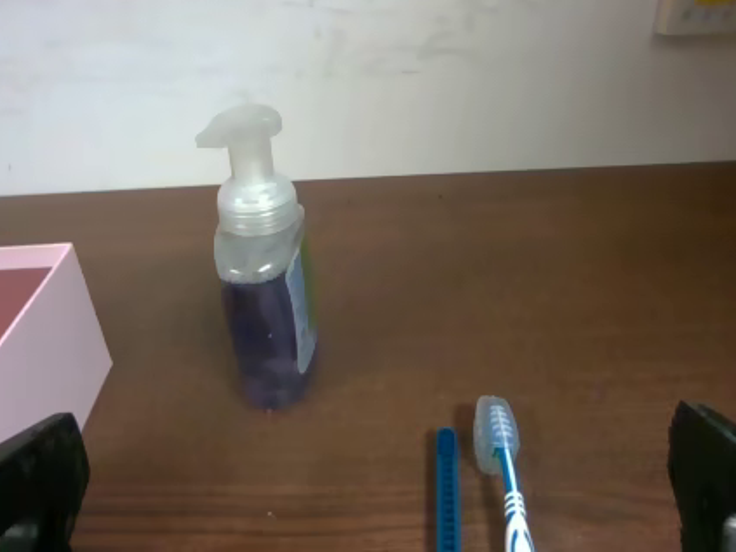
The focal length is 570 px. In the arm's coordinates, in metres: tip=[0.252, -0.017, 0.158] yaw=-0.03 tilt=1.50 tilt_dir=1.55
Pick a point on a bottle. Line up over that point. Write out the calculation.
Bottle: at (261, 256)
Going straight down, the gripper lands: below the picture
Error right in the picture ≈ -0.050 m
Error up in the picture ≈ 0.180 m
Picture right, in the arm's axes = (cos(yaw), sin(yaw)) = (cos(-0.03), sin(-0.03)) = (1.000, -0.030)
Picture up, in the arm's axes = (-sin(yaw), cos(yaw)) = (0.030, 1.000)
Move = error right × picture right + error up × picture up = -0.050 × (1.000, -0.030) + 0.180 × (0.030, 1.000) = (-0.045, 0.181) m
Target = tip + move = (0.252, -0.017) + (-0.045, 0.181) = (0.207, 0.164) m
Length of the move = √((-0.045)² + 0.181²) = 0.187 m
Lined up already (within 0.02 m)? 0.187 ≥ 0.02, so no
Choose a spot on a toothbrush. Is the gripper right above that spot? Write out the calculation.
Toothbrush: at (493, 427)
Going straight down, the gripper lands: below the picture
Error right in the picture ≈ 0.065 m
Error up in the picture ≈ 0.139 m
Picture right, in the arm's axes = (cos(yaw), sin(yaw)) = (cos(-0.03), sin(-0.03)) = (1.000, -0.030)
Picture up, in the arm's axes = (-sin(yaw), cos(yaw)) = (0.030, 1.000)
Move = error right × picture right + error up × picture up = 0.065 × (1.000, -0.030) + 0.139 × (0.030, 1.000) = (0.069, 0.137) m
Target = tip + move = (0.252, -0.017) + (0.069, 0.137) = (0.321, 0.120) m
Length of the move = √(0.069² + 0.137²) = 0.153 m
Lined up (within 0.02 m)? 0.153 ≥ 0.02, so no
